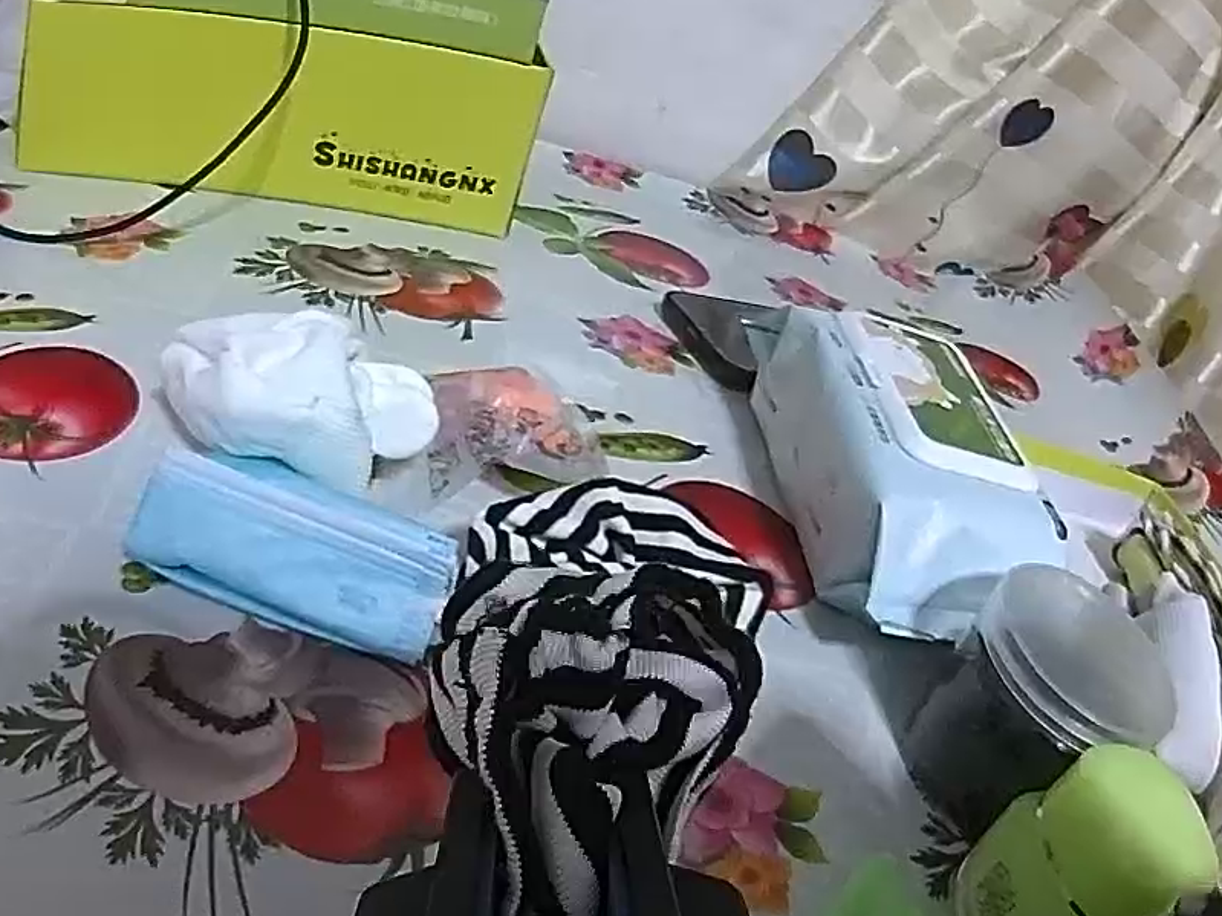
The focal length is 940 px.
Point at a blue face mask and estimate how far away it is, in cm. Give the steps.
Position in the image: (277, 546)
Endpoints: (266, 619), (320, 483)
Span in the image = sqrt((320 - 266)^2 + (619 - 483)^2) = 146 px
Actual span ≈ 3.8 cm
Distance = focal length * actual span / span in the image = 940 * 3.8 / 146 = 24.5 cm
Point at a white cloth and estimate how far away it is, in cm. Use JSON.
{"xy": [277, 387], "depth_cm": 24.2}
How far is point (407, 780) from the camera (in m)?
0.220
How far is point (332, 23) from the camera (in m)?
0.387
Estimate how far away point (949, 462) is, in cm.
28.9
